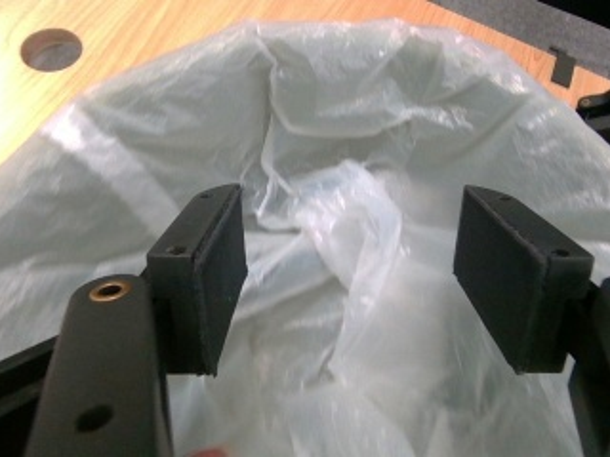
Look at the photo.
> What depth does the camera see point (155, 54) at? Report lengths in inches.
The depth is 14.9 inches.
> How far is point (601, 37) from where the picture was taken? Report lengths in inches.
Point (601, 37) sits about 52.7 inches away.
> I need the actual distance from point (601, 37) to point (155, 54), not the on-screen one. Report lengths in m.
Close to 1.570 meters.
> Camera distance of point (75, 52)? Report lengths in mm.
Roughly 374 millimeters.
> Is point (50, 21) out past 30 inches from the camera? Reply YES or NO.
NO
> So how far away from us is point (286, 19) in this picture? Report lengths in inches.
I'd estimate 16.0 inches.
